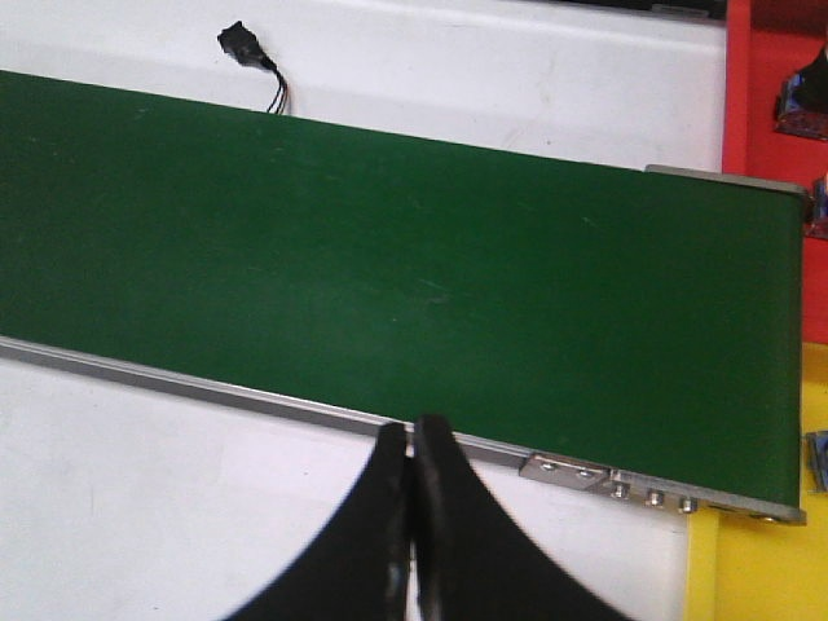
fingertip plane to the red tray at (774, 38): 37 cm
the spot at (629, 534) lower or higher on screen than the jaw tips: lower
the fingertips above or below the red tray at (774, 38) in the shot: below
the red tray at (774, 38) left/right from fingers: right: 24 cm
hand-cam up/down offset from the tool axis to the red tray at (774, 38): up: 8 cm
